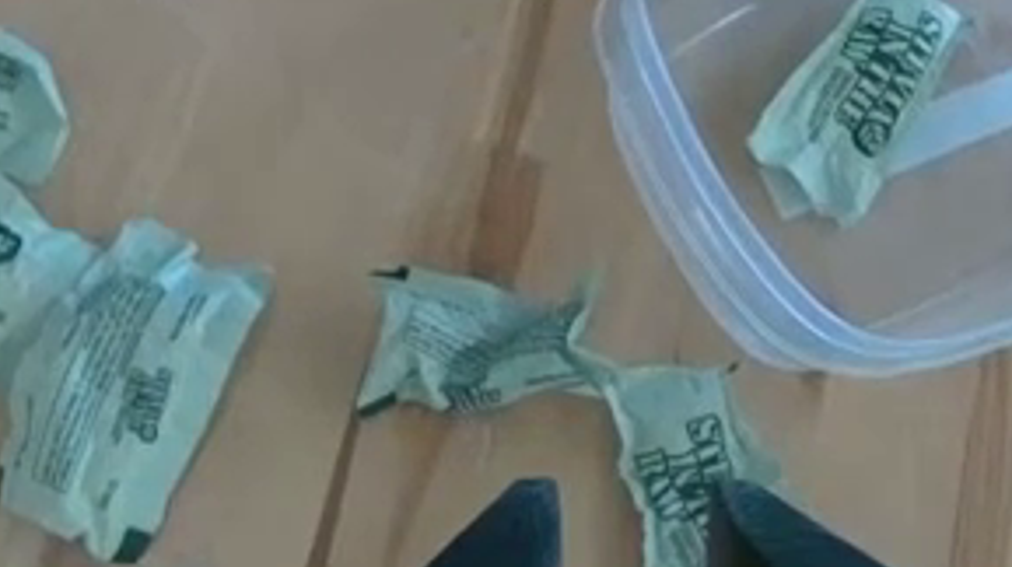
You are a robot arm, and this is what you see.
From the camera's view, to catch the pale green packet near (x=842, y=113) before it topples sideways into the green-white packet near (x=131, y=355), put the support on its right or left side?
left
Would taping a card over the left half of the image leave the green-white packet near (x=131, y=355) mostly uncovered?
no
